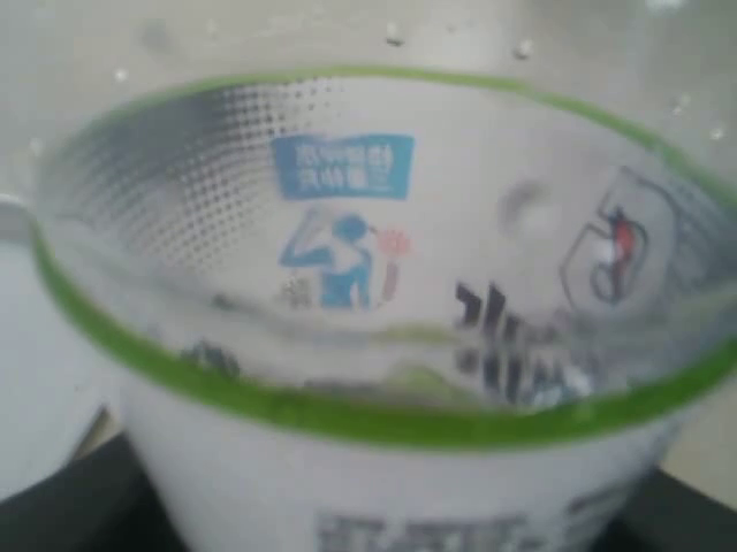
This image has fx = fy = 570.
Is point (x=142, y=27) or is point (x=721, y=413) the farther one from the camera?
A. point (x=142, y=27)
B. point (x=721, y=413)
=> A
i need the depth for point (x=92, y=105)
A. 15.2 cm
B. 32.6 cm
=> B
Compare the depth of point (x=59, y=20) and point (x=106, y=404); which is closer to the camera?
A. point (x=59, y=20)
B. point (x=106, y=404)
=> B
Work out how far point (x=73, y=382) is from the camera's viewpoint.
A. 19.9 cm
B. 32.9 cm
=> A
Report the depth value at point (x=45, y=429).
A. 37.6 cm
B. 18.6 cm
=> B
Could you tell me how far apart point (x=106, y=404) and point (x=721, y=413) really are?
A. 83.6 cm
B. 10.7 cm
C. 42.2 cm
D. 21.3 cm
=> D
